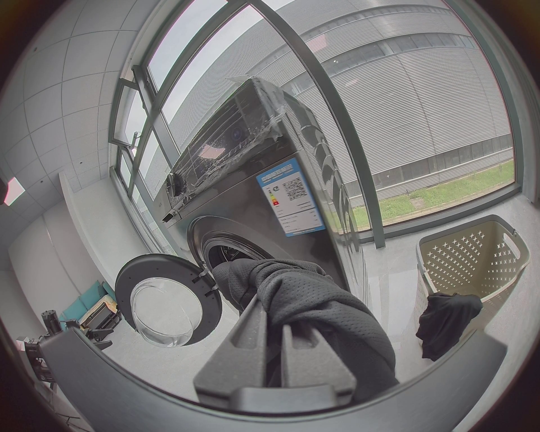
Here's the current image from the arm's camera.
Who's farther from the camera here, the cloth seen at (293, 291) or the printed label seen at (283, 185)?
printed label
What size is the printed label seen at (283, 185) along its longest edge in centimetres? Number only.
10.6
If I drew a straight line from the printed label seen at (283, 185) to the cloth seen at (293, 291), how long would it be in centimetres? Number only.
15.0
